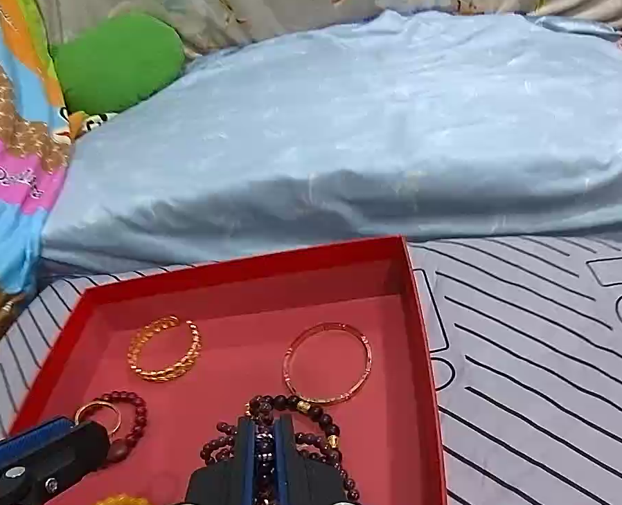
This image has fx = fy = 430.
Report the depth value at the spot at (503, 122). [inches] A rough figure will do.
It's roughly 17 inches from the lens.
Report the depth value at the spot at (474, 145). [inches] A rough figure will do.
It's roughly 15 inches from the lens.
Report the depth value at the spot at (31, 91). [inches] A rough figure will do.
It's roughly 27 inches from the lens.
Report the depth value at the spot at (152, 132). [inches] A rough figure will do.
It's roughly 26 inches from the lens.
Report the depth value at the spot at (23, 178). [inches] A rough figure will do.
It's roughly 21 inches from the lens.
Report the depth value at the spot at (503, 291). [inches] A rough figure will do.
It's roughly 11 inches from the lens.
